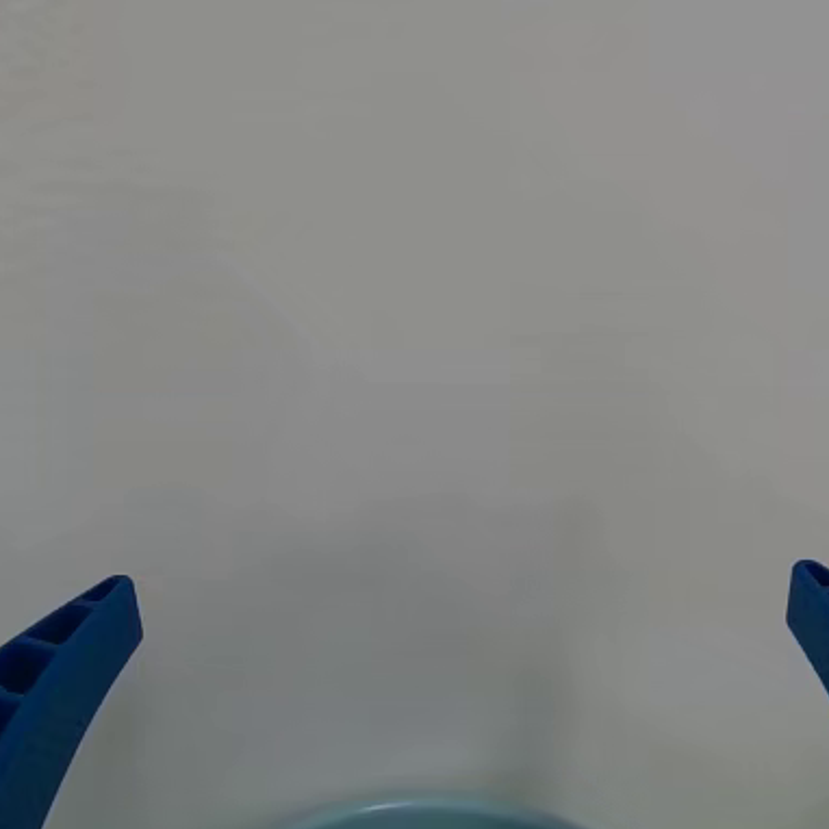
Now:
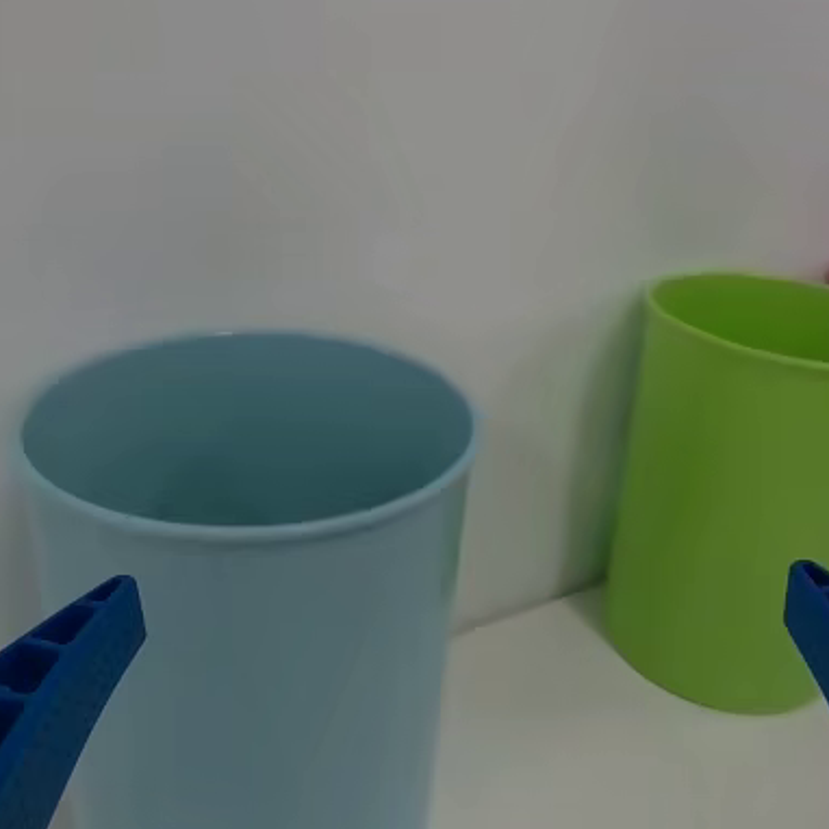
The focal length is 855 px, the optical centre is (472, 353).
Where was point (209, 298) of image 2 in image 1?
[385, 751]
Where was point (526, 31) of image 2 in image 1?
out of view
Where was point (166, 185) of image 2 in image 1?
[325, 610]
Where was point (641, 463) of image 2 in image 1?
out of view
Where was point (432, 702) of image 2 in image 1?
out of view
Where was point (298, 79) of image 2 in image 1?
[556, 439]
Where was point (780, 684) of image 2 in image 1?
out of view
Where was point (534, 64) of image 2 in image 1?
out of view
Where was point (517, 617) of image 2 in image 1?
out of view
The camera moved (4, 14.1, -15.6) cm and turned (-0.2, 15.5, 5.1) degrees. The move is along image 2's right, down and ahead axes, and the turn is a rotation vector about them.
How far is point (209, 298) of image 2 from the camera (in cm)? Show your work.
In image 1: (385, 751)
Lens distortion: small
Corrected for the turn = (385, 751) rotated by (0.2, -15.5, -5.1) degrees = (178, 789)
Disparity in y = 789 - 298 = 491 px
Pixels from centre = 789 - 353 = 436 px
Depth = (focal length × move down - pixels from centre × move ahead) / disparity = (855 × 14.1 - 436 × (-15.6)) / 491 = (12055.5 - (-6801.6)) / 491 = 18857.1 / 491 = 38.4 cm
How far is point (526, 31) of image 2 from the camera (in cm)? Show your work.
In image 1: out of view, so can't triangulate
Depth ≈ 41.9 cm
